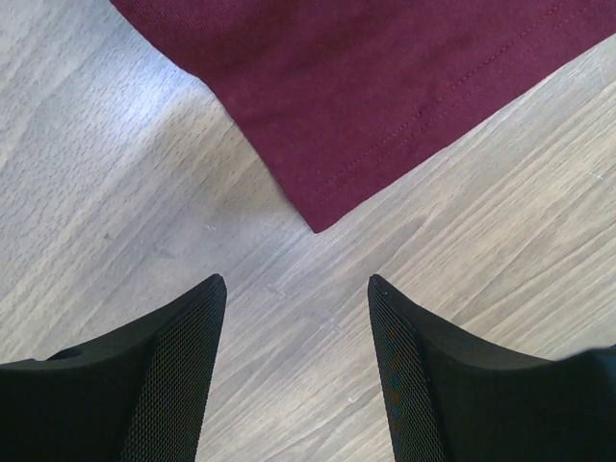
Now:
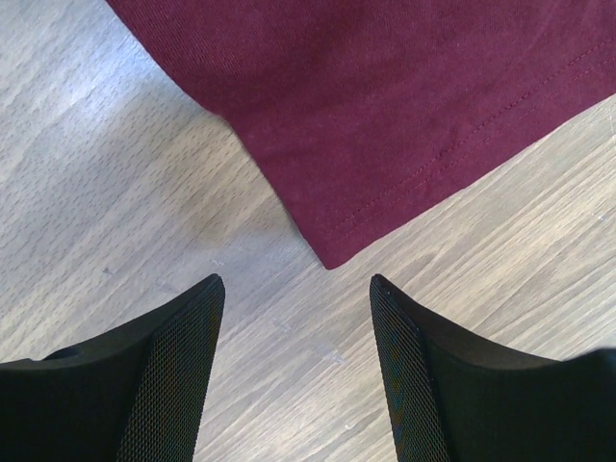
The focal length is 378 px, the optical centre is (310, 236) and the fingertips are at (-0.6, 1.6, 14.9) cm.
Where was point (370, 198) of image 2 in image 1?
[352, 159]
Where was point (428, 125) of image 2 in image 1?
[404, 83]
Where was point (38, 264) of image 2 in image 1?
[46, 230]
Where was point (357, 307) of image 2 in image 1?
[350, 273]
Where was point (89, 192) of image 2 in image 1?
[87, 160]
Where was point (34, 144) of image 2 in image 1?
[35, 115]
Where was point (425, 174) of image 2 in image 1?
[406, 133]
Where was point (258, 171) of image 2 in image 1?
[242, 136]
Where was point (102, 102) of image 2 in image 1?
[94, 72]
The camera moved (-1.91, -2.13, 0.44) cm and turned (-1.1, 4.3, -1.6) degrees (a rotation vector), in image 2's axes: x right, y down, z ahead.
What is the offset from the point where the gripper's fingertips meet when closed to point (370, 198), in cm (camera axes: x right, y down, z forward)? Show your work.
Same point in image 1: (352, 159)
Lens distortion: small
With the camera's turn undone = (352, 159) rotated by (1.1, -4.3, 1.6) degrees = (326, 153)
Disparity in y = 153 - 198 = -45 px
Pixels from centre = 153 - 236 = -83 px
Depth = (focal length * move down - pixels from centre * move ahead) / disparity = (378 * (-2.13) - (-83) * 0.44) / (-45) = (-805.14 - (-36.52)) / (-45) = -768.62 / (-45) = 17.1 cm
Right of the camera = (x - centre x) * depth / focal length = (370 - 310) * 17.1 / 378 = 2.7 cm
Down from the camera = (y - centre y) * depth / focal length = (198 - 236) * 17.1 / 378 = -1.7 cm
Offset = (right, down, depth) - fingertips = (2.7, -1.7, 17.1) - (-0.6, 1.6, 14.9) = (3.3, -3.3, 2.2) cm
Is that point where the fingertips would close? no
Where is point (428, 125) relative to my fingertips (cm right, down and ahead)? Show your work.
Same point in image 1: (404, 83)
Lens distortion: small
With the camera's turn undone = (404, 83) rotated by (1.1, -4.3, 1.6) degrees = (379, 79)
Disparity in x = 379 - 428 = -49 px
Pixels from centre = 379 - 310 = 69 px
Depth = (focal length * move right - pixels from centre * move ahead) / disparity = (378 * (-1.91) - 69 * 0.44) / (-49) = (-721.98 - 30.36) / (-49) = -752.34 / (-49) = 15.4 cm
Right of the camera = (x - centre x) * depth / focal length = (428 - 310) * 15.4 / 378 = 4.8 cm
Down from the camera = (y - centre y) * depth / focal length = (125 - 236) * 15.4 / 378 = -4.5 cm
Offset = (right, down, depth) - fingertips = (4.8, -4.5, 15.4) - (-0.6, 1.6, 14.9) = (5.4, -6.1, 0.5) cm
Is that point where the fingertips would close? no
